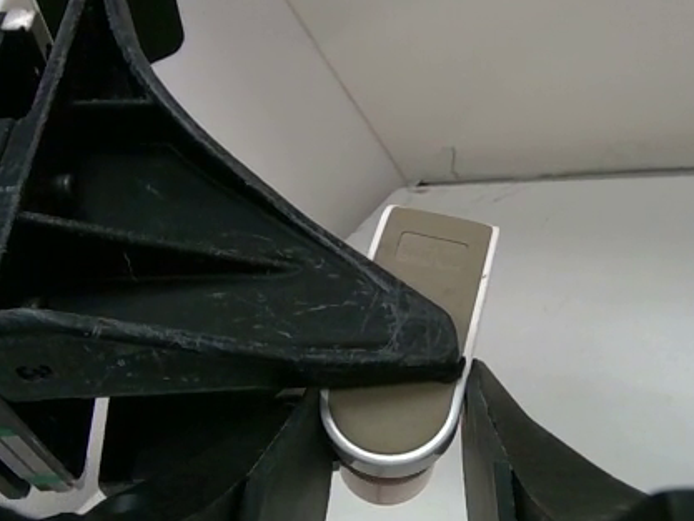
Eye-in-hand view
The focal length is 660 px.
Question: Please tell me the depth of the point at x=681, y=157 as seen from the camera. (in millimeters) Leave out the unit.
Answer: 585

Question: Please tell me the depth of the point at x=644, y=468 as seen from the camera. (in millimeters) Leave out the unit.
Answer: 357

Question: Please tell me the depth of the point at x=578, y=227 as seen from the camera. (in millimeters) Leave out the unit.
Answer: 584

Question: Please tell me the depth of the point at x=629, y=328 as seen from the camera. (in millimeters) Leave out the unit.
Answer: 450

Question: Please tell me the depth of the point at x=370, y=57 as seen from the camera. (in millimeters) Leave out the unit.
Answer: 796

Question: Please tell me the depth of the point at x=328, y=401 as seen from the camera. (in millimeters) Leave out the unit.
Answer: 125

Question: distance from camera to the point at x=430, y=431? (in millimeters) Leave out the unit.
Answer: 119

